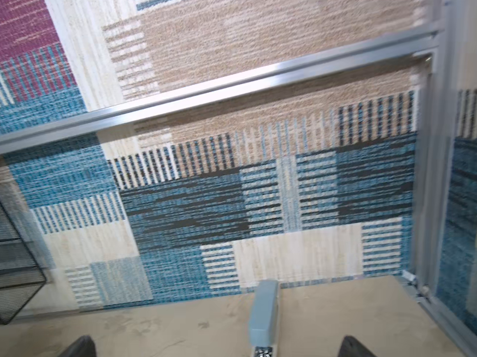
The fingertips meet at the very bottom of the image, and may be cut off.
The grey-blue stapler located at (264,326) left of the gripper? no
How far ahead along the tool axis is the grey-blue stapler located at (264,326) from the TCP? 19.1 centimeters
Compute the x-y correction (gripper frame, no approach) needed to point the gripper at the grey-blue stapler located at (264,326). 6.6 centimeters to the right; 21.0 centimeters down
